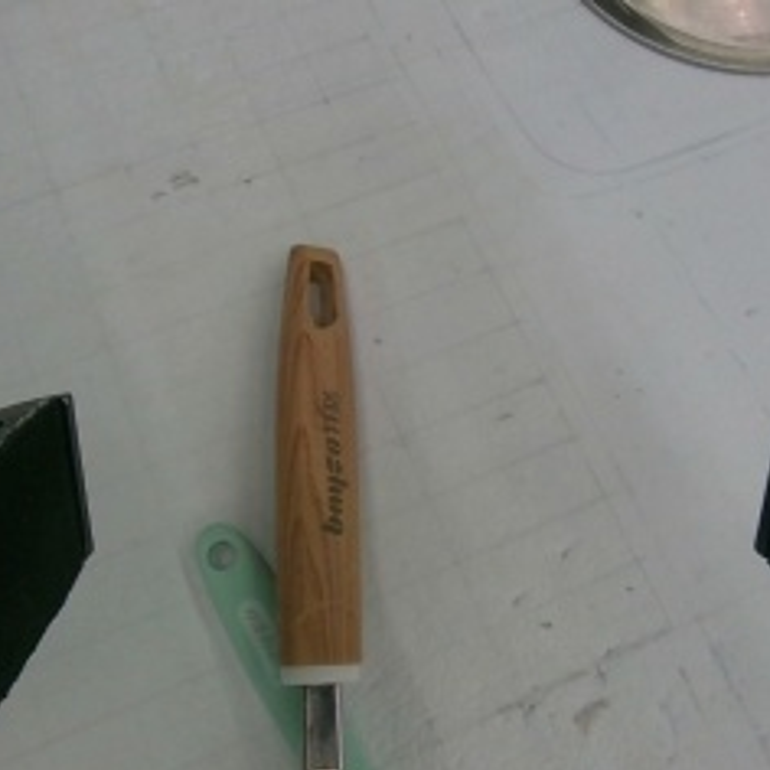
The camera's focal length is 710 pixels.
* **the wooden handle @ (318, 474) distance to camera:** 7 inches
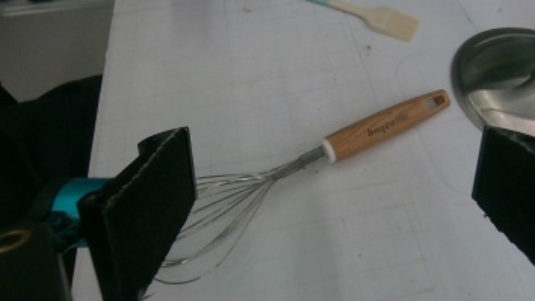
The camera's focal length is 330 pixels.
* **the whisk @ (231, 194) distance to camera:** 10 inches
